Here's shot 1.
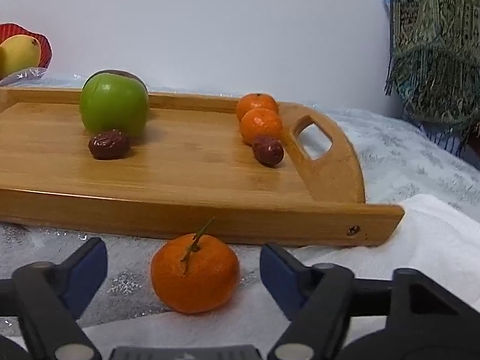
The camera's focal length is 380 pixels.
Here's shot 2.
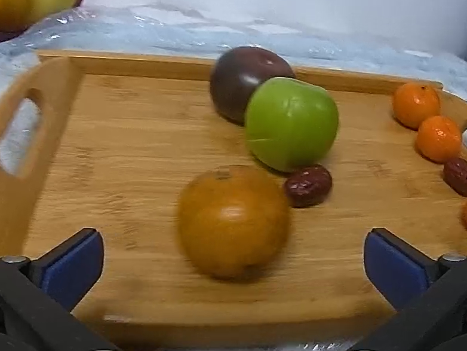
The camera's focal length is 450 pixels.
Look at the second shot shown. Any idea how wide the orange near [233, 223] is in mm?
Around 51 millimeters.
